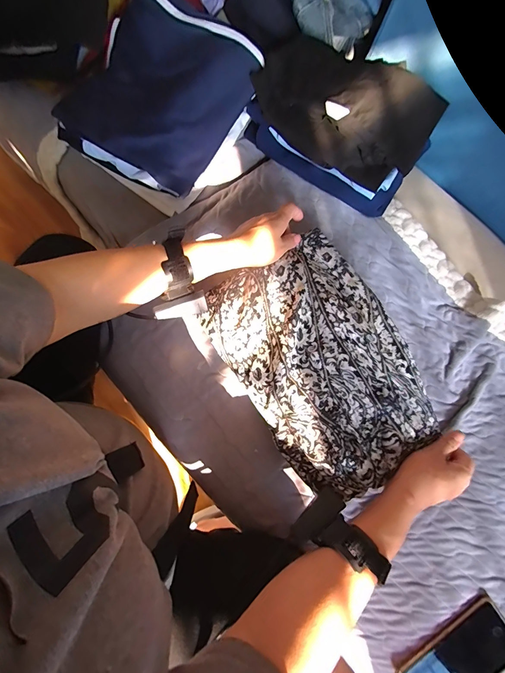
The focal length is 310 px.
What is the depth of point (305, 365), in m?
0.412
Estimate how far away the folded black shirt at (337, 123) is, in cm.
48.2
